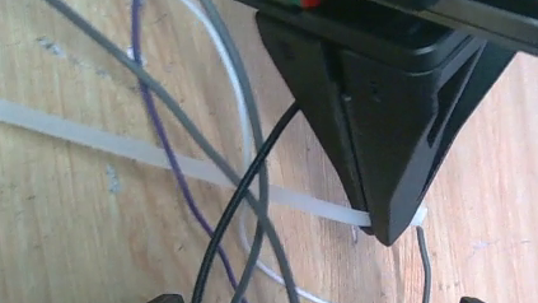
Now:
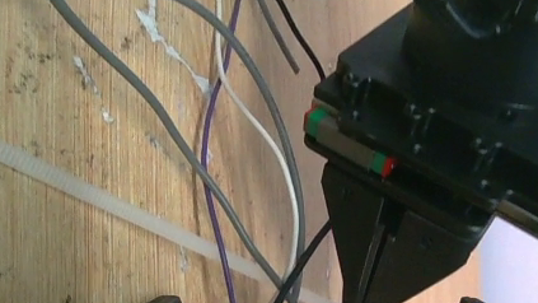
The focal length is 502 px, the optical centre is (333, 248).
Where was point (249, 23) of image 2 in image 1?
out of view
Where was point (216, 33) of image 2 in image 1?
out of view
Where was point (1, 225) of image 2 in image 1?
out of view
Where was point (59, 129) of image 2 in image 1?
out of view
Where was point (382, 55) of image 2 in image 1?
out of view
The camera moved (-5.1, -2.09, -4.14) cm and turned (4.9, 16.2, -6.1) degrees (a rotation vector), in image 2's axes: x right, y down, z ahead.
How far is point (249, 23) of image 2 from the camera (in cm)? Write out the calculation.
Match in image 1: out of view, so can't triangulate
Depth ~ 20.6 cm
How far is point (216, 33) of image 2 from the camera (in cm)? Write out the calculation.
Match in image 1: out of view, so can't triangulate
Depth ~ 18.7 cm
